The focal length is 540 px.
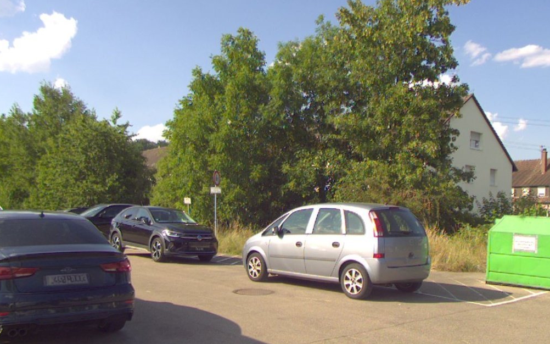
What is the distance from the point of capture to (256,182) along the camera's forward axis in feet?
96.7

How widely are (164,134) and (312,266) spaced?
20269 millimetres

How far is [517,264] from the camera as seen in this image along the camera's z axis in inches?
453

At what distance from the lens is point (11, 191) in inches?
2153

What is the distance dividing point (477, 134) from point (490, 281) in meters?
35.2

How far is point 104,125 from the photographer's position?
1566 inches

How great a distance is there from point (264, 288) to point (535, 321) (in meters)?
4.42

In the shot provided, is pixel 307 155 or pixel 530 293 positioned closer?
pixel 530 293

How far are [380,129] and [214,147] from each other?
848 centimetres

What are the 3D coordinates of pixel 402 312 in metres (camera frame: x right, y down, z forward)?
(1.86, 1.98, 7.95)

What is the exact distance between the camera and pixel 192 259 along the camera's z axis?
50.2 ft

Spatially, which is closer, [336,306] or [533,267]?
[336,306]

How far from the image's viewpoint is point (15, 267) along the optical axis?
201 inches

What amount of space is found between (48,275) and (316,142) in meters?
25.8

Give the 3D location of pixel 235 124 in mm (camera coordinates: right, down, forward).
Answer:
(-2036, -2299, 27872)

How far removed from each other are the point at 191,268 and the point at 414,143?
13.8 m

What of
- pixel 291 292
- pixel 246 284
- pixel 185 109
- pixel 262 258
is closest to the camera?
pixel 291 292

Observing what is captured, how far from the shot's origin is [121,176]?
4057cm

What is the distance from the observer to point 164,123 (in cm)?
2901

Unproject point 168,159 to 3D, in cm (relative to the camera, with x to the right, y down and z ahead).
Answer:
(-646, -75, 3300)

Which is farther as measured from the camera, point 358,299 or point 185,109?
point 185,109

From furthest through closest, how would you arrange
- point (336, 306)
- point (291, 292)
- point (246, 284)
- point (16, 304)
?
1. point (246, 284)
2. point (291, 292)
3. point (336, 306)
4. point (16, 304)

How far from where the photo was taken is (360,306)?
826cm
